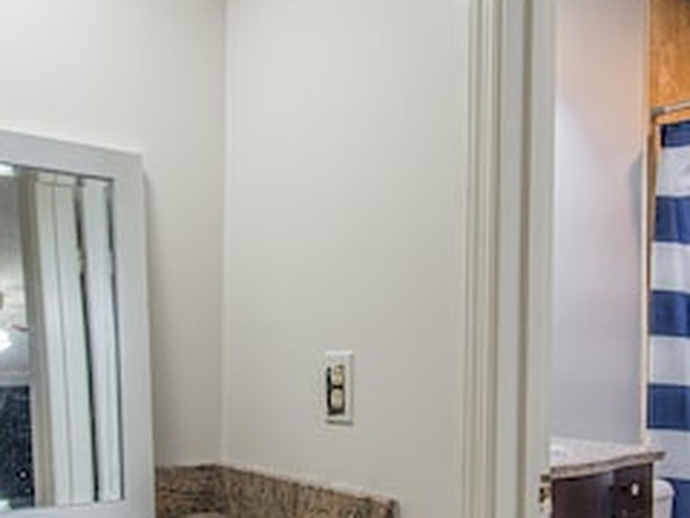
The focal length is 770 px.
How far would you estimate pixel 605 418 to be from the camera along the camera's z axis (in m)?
2.52

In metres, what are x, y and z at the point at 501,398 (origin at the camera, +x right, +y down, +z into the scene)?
(0.24, 0.21, 1.13)

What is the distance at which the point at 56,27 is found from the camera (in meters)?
1.61

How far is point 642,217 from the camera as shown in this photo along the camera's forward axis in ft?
9.02

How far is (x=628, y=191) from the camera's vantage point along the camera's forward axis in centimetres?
268

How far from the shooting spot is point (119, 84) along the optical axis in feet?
5.49

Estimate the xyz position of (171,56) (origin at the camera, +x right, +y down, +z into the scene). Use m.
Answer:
(-0.37, -0.42, 1.75)

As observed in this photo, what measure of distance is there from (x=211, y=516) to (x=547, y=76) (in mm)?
1086

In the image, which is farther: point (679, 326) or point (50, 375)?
point (679, 326)

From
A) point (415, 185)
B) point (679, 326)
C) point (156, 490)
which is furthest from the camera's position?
point (679, 326)

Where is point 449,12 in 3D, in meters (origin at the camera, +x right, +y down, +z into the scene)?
(0.17, -0.38, 1.28)

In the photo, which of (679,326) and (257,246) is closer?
(257,246)

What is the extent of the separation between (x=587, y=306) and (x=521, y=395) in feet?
4.74

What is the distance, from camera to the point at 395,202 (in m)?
1.34

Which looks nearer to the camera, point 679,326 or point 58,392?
point 58,392

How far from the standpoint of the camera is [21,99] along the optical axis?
156 centimetres

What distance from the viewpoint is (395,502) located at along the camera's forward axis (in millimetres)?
1253

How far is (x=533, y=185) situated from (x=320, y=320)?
0.48 metres

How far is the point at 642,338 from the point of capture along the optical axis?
2.70m

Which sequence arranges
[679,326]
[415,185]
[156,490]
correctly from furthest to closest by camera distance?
[679,326] > [156,490] > [415,185]

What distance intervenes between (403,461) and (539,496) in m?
0.23

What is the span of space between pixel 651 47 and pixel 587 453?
156cm

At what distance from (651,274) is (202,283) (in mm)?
1714
